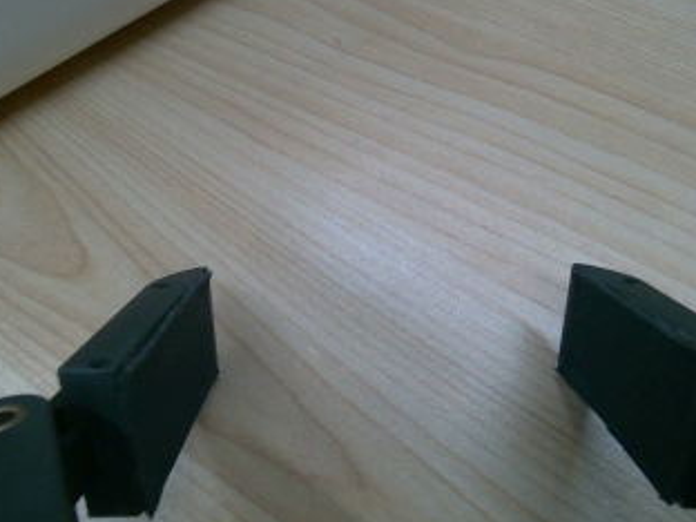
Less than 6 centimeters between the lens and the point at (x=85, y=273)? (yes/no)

no

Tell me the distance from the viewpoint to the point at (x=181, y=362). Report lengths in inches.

3.1 inches

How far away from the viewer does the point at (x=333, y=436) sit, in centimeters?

10.5 centimeters

